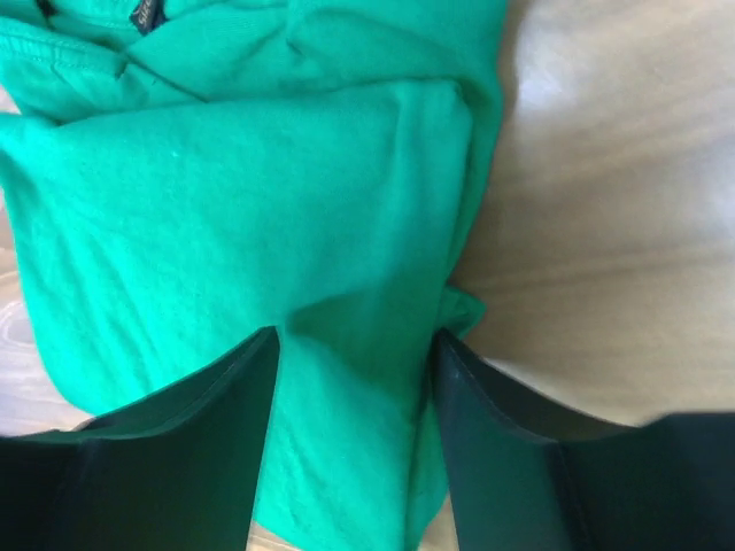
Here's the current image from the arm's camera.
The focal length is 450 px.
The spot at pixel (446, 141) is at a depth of 11 cm.
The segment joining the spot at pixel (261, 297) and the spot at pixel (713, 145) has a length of 12 cm.
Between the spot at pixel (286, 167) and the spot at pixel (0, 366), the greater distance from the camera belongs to the spot at pixel (0, 366).
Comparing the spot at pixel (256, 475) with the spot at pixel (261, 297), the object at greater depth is the spot at pixel (261, 297).
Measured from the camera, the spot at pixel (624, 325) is 12 cm away.
